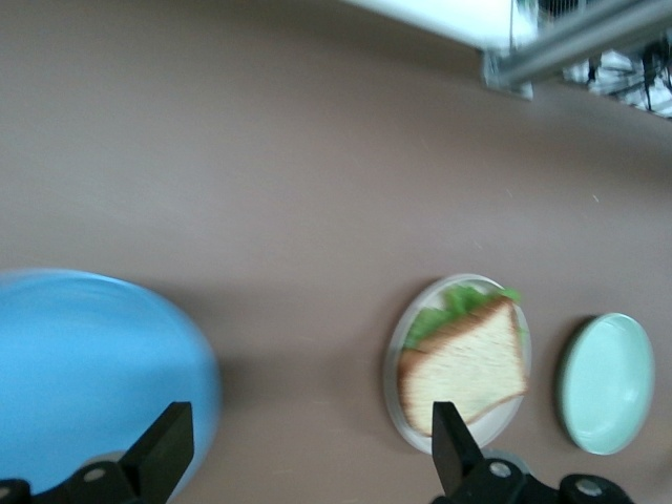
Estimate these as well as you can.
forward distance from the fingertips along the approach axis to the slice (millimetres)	272
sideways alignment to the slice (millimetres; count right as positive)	149
